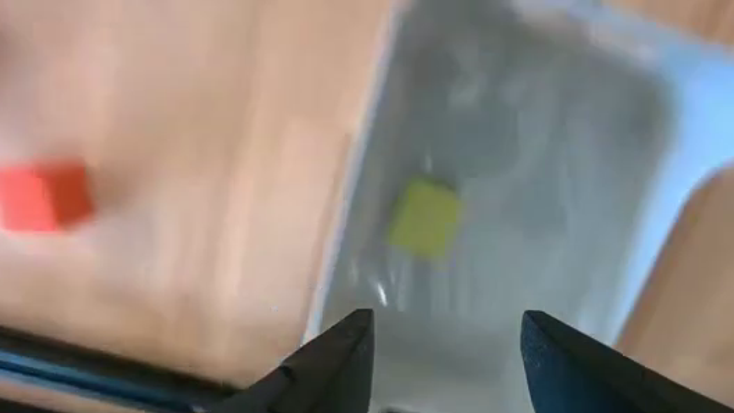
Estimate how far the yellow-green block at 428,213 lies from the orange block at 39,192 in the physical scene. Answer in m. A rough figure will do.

Approx. 0.19 metres.

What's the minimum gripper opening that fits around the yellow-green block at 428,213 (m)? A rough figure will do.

Approx. 0.03 metres.

